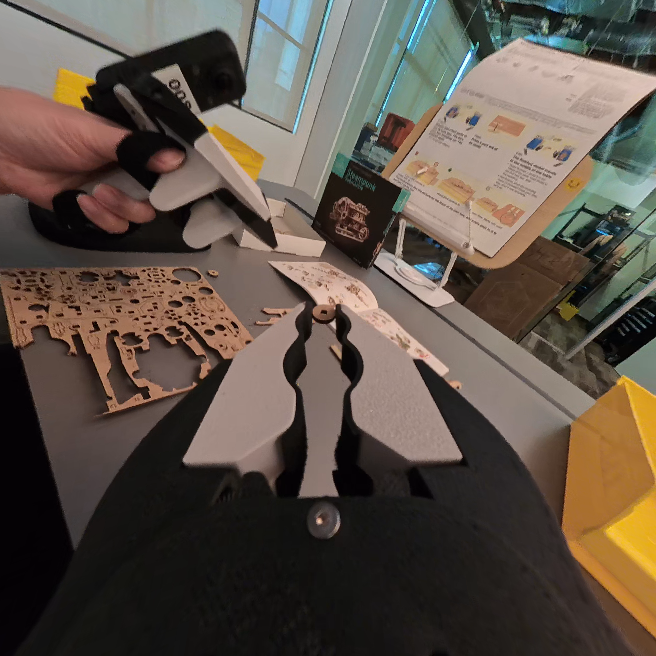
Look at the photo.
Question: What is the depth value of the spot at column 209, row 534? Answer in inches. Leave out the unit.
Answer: 1.9

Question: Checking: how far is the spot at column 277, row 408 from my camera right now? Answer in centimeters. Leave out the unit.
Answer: 7.7

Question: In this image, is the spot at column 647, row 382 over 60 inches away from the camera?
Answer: yes

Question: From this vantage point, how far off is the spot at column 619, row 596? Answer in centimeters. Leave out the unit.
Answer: 22.6

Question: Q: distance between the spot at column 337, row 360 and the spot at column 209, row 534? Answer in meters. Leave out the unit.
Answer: 0.281

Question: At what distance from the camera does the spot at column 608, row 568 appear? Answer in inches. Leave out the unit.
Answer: 8.6

